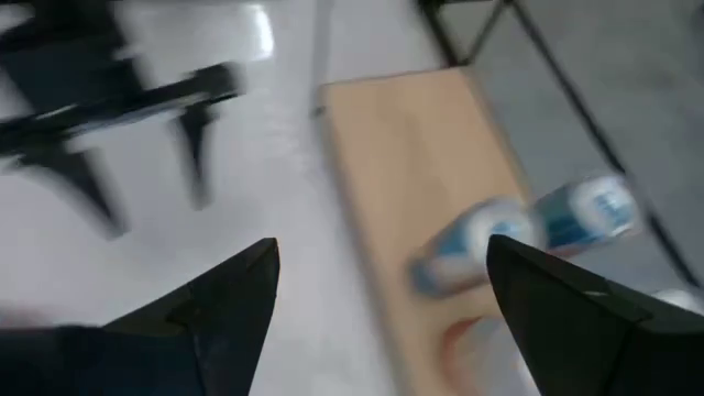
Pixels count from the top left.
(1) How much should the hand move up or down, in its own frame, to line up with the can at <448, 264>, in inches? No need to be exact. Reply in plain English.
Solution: The TCP, moving up or down in gripper coordinates to center on the can at <448, 264>, needs to go 4in down.
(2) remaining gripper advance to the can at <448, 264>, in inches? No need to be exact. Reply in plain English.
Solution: For the fingertips to be even with the can at <448, 264>, the arm must advance 6in.
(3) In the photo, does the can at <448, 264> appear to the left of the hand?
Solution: no
